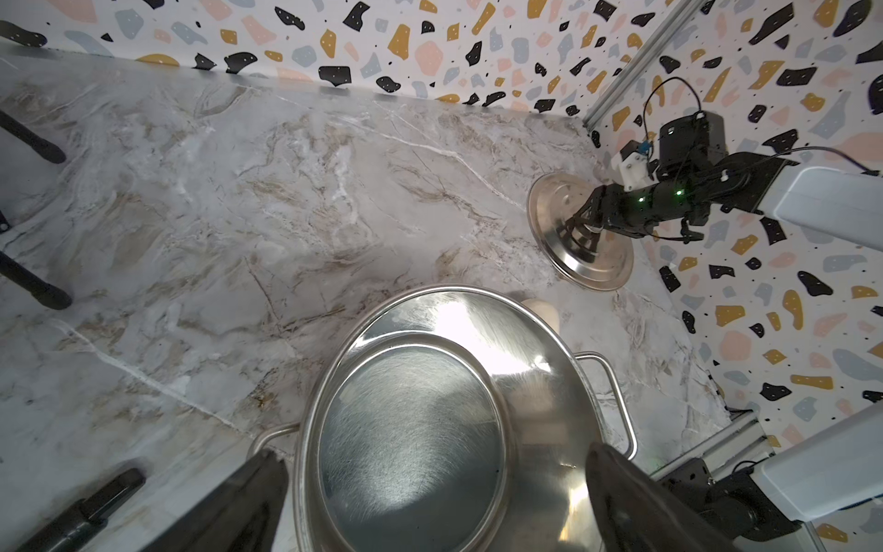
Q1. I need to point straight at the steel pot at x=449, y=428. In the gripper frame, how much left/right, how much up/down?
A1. right 1.6 cm, down 24.1 cm

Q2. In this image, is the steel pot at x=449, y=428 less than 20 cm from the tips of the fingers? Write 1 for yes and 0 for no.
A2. 0

